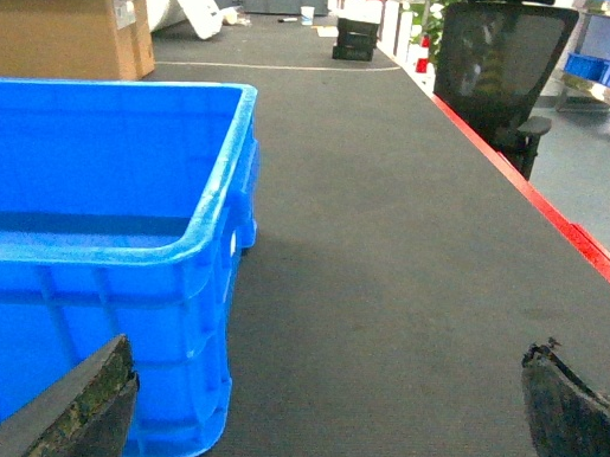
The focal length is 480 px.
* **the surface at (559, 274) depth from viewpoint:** 53.1 cm
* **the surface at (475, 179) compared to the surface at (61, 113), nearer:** The surface at (61, 113)
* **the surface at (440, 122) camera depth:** 102.6 cm
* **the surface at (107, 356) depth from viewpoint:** 8.9 cm
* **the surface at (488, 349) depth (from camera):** 41.6 cm
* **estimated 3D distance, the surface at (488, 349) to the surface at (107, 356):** 39.2 cm
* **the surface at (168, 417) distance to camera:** 28.8 cm
